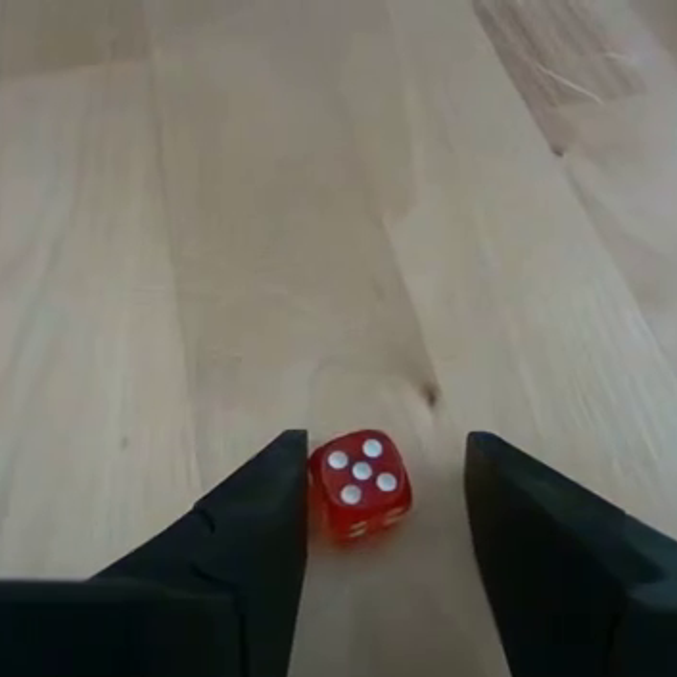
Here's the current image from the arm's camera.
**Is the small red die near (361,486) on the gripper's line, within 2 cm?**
yes

